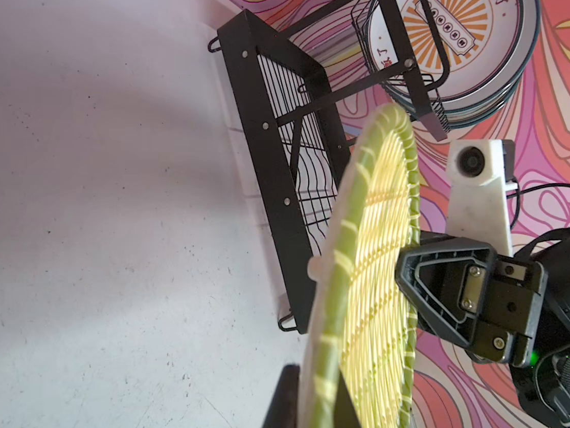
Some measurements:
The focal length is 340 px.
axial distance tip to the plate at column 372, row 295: 2.5 inches.
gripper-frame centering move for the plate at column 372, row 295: Right by 1.2 inches, then down by 1.1 inches.
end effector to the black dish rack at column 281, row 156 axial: 13.2 inches.
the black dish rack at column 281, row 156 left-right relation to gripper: Left.
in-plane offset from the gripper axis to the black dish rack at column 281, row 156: Left by 1.2 inches, then down by 2.7 inches.
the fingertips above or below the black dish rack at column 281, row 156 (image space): Below.
